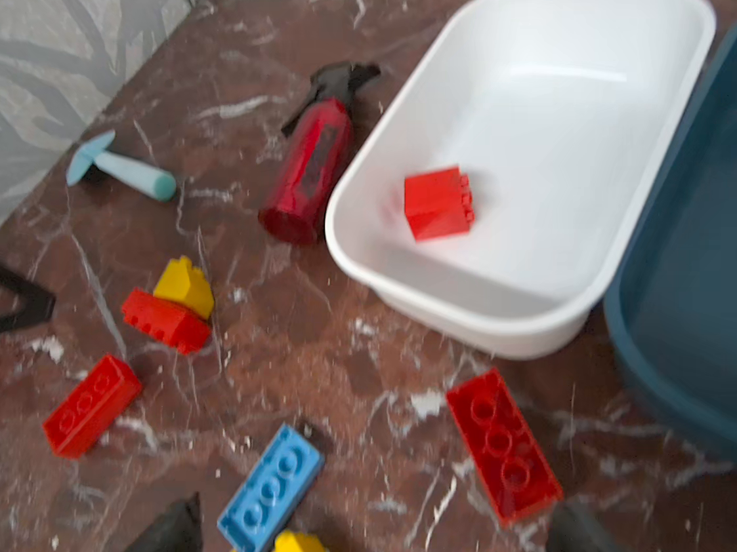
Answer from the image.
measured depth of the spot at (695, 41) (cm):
25.1
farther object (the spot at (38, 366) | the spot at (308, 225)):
spot at (38, 366)
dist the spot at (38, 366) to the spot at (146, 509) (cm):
18.5
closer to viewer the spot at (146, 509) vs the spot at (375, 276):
spot at (375, 276)
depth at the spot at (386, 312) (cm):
30.3
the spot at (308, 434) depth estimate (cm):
28.1
